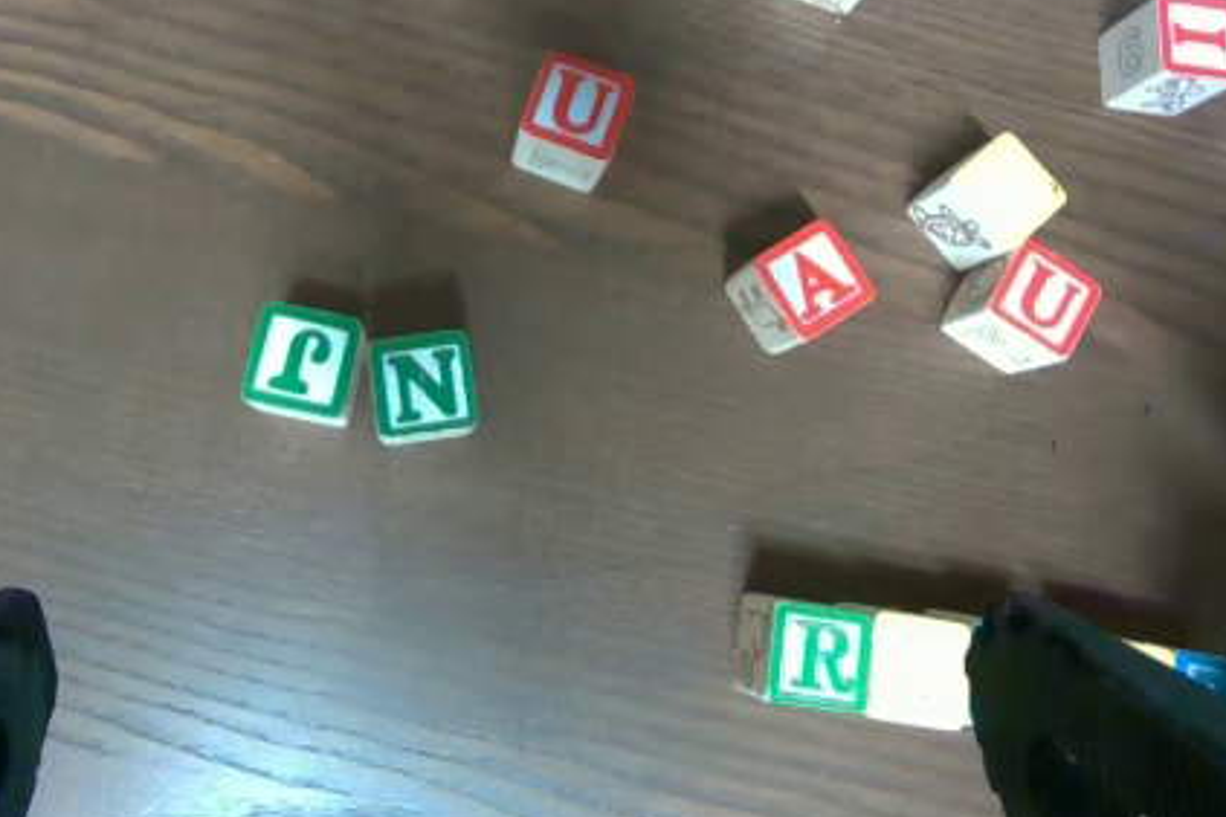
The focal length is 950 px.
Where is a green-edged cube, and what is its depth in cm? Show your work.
Pixel: (801, 641)
Edge pixels: (738, 645), (870, 662)
Size in the image = sqrt((870 - 738)**2 + (662 - 645)**2) = 133 px
Actual size ~ 3.8 cm
Distance = focal length * actual size / size in the image = 950 * 3.8 / 133 = 27.1 cm
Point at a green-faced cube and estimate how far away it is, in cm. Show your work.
Pixel: (305, 343)
Edge pixels: (293, 415), (316, 310)
Size in the image = sqrt((316 - 293)**2 + (415 - 310)**2) = 107 px
Actual size ~ 3.1 cm
Distance = focal length * actual size / size in the image = 950 * 3.1 / 107 = 27.5 cm
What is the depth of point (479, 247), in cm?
31.5
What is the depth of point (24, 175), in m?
0.31
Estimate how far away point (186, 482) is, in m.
0.29
